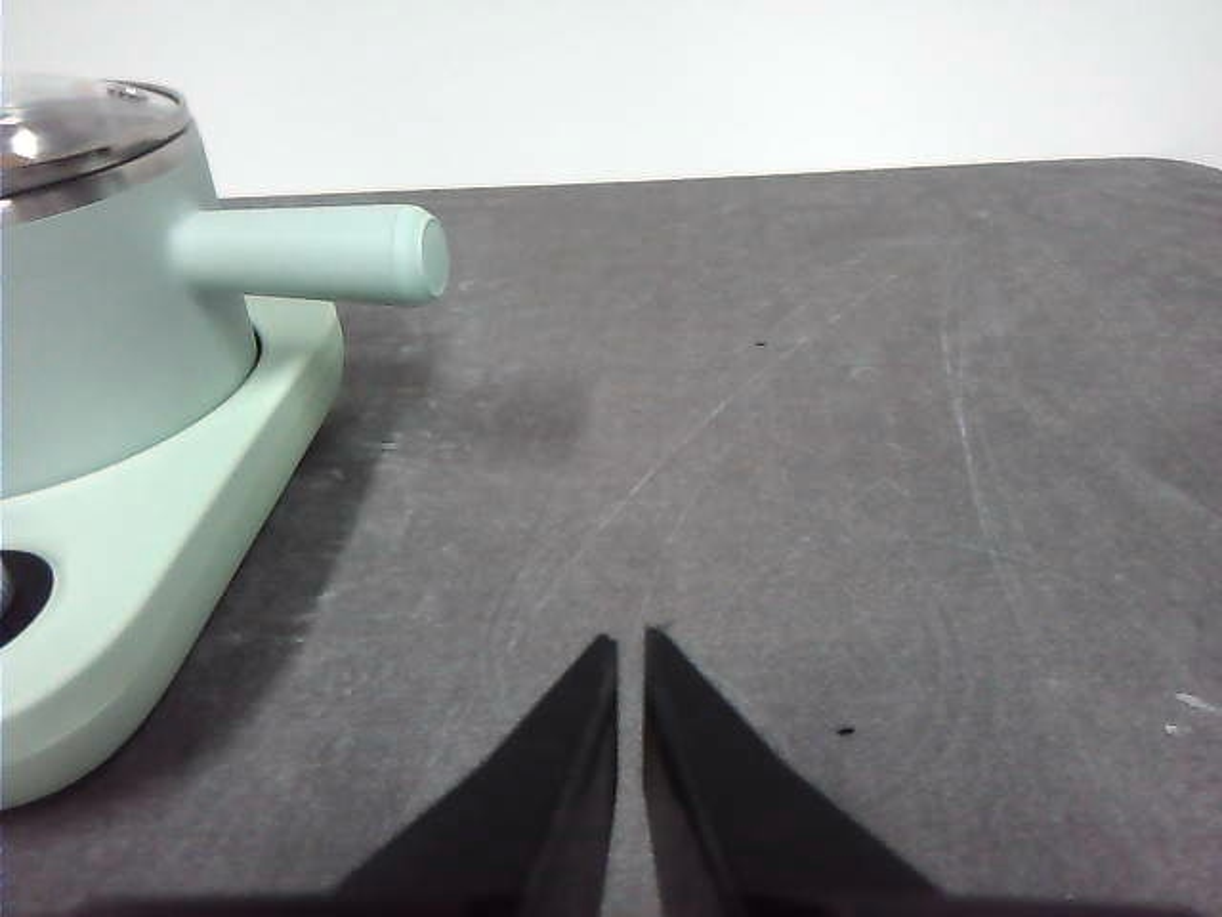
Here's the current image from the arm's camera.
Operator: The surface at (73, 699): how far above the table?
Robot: 4.8 cm
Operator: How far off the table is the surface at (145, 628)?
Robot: 4.8 cm
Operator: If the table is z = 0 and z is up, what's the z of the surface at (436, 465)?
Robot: 0.0 cm
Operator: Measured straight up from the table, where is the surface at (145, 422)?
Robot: 6.4 cm
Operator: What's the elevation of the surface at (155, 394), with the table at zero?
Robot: 7.2 cm
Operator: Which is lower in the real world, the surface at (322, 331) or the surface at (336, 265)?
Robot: The surface at (322, 331)
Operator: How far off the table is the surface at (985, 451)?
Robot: 0.0 cm
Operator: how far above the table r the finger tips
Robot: 11.6 cm
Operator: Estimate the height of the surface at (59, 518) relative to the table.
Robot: 5.5 cm
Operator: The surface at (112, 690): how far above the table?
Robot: 4.3 cm
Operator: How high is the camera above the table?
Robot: 21.0 cm
